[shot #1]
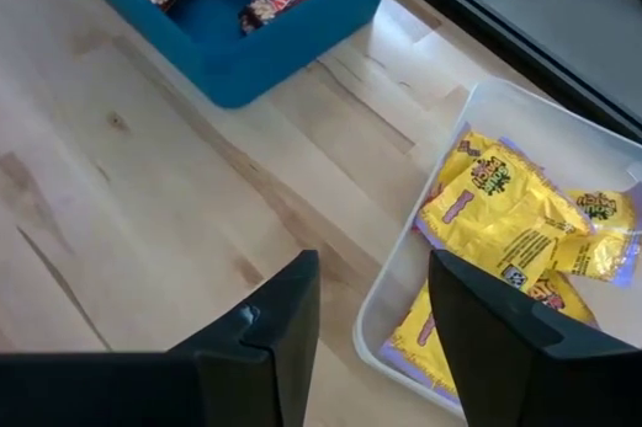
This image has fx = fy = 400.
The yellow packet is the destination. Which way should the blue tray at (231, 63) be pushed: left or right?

Right.

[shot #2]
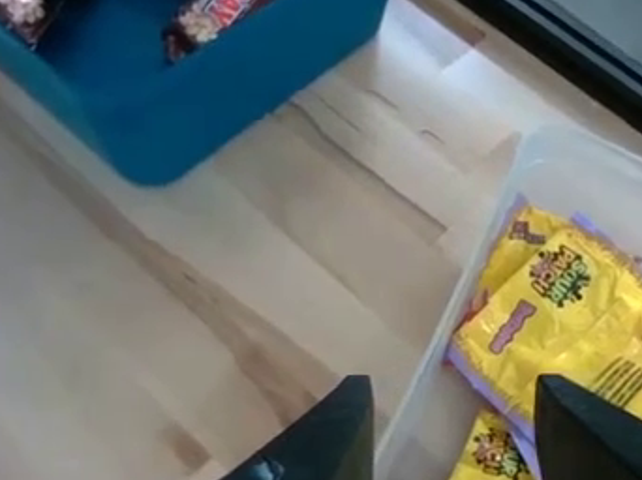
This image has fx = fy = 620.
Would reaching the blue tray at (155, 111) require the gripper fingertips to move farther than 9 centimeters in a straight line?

Yes.

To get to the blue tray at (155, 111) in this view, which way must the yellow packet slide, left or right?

Left.

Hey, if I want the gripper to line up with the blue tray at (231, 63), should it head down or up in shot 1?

Up.

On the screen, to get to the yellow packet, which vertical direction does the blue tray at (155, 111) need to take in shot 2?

Down.

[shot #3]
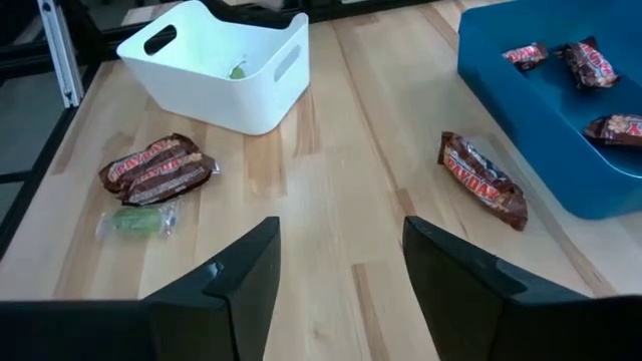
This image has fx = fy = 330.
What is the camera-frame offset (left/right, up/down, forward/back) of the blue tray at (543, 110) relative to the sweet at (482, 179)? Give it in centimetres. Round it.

Right: 5 centimeters, up: 6 centimeters and back: 1 centimeter.

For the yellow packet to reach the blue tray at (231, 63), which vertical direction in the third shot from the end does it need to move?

Up.

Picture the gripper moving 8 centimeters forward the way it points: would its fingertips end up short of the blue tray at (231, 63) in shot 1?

Yes.

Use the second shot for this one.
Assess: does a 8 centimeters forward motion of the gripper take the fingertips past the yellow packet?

No.

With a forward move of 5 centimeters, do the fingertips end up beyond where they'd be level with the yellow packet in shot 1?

No.

